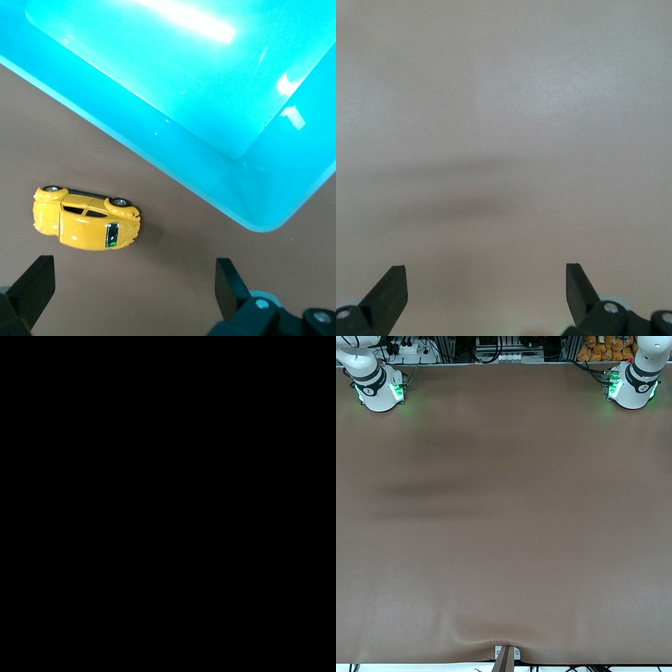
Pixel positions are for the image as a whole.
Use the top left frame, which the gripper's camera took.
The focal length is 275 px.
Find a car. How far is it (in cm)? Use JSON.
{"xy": [85, 217], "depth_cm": 24.3}
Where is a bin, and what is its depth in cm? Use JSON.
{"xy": [136, 131], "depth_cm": 16.5}
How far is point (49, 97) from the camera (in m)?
0.247
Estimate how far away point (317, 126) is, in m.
0.163
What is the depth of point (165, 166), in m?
0.148
